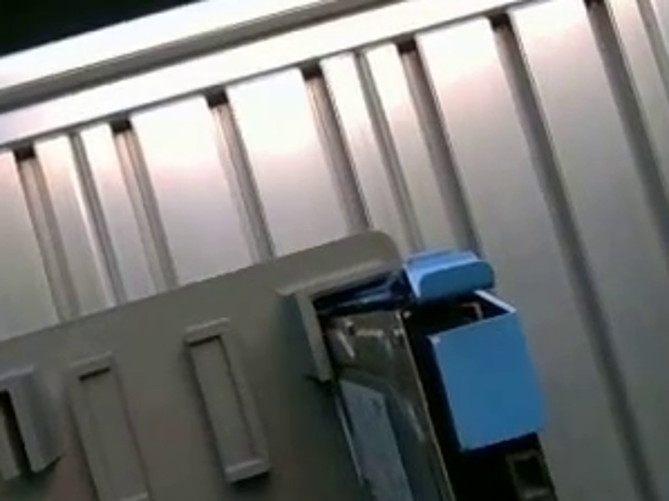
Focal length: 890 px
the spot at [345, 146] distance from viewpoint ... 36 centimetres.
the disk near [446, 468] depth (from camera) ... 20 centimetres.
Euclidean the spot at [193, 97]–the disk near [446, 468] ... 20 centimetres.
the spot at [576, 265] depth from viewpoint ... 37 centimetres.
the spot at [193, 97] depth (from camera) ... 35 centimetres.
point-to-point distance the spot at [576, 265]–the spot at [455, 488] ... 19 centimetres.
